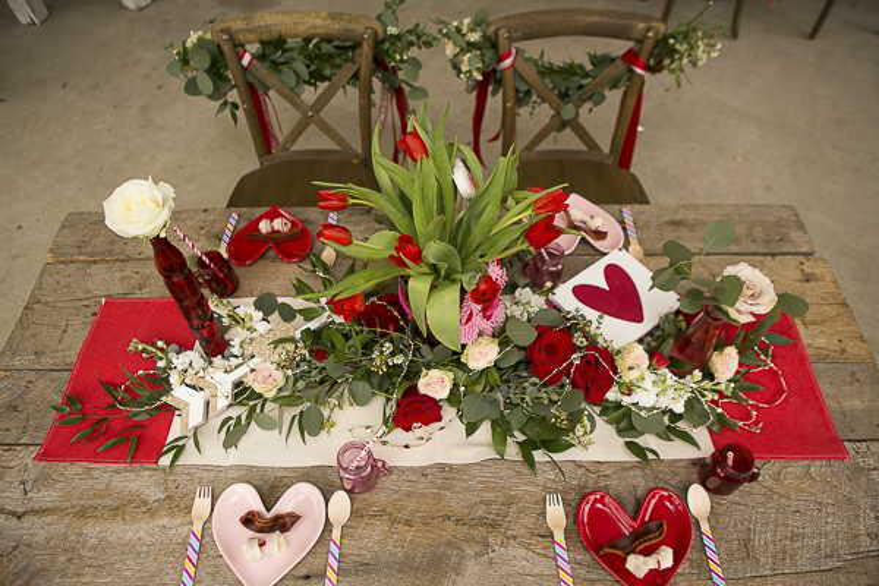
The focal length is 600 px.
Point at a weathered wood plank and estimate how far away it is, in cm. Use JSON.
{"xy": [646, 217], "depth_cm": 119.3}
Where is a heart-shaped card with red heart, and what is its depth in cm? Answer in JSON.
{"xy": [617, 298], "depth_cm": 102.5}
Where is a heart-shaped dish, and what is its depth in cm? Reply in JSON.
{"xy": [258, 248], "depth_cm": 113.1}
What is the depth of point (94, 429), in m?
0.935
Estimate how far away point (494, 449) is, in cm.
90.3
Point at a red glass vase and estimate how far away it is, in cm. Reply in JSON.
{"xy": [188, 296], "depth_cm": 88.8}
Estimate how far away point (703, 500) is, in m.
0.874
